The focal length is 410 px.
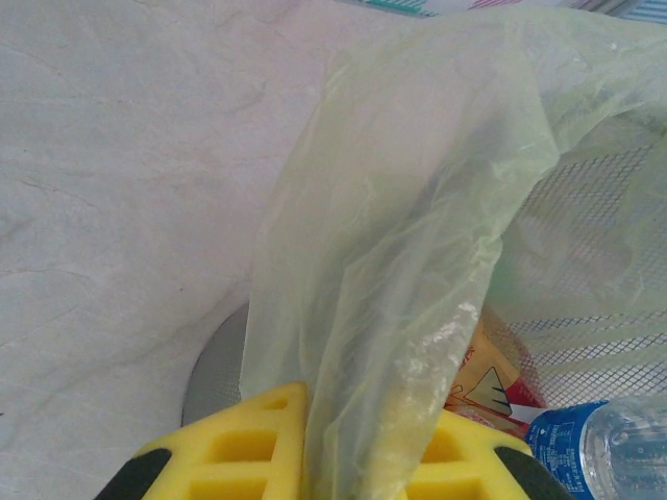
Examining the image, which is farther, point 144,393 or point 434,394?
point 144,393

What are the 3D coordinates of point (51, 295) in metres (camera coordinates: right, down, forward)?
(-0.191, 0.030, 0.281)

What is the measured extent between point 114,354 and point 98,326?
0.023m

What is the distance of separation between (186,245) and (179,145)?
0.089m

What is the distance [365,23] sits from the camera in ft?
1.661

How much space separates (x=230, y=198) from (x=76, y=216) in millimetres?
120

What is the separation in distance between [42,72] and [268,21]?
0.737 feet

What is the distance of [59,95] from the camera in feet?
1.024

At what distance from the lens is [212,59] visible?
38.6 centimetres

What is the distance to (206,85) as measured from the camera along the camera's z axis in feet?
1.237

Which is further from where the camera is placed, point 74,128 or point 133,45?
point 133,45

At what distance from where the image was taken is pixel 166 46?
1.200 feet

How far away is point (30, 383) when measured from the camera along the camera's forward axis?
0.865 feet

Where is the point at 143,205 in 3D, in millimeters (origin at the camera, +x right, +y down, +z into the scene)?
(-147, -36, 325)

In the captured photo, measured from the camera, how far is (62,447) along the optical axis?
0.264 m

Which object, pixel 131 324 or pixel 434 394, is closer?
pixel 434 394

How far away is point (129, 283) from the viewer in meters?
0.307
